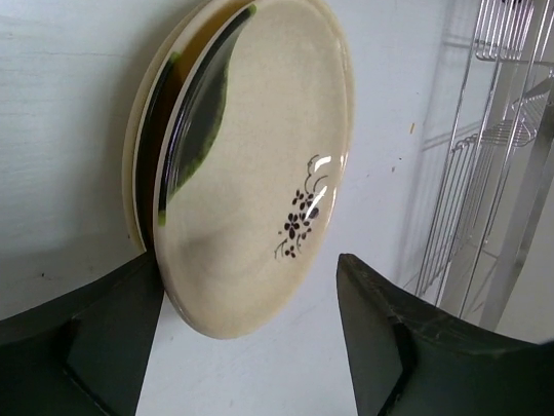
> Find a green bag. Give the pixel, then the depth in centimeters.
I don't see a green bag.
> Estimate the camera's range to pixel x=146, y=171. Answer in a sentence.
I'd estimate 13.2 centimetres.
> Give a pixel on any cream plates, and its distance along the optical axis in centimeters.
x=251, y=149, 18.6 centimetres
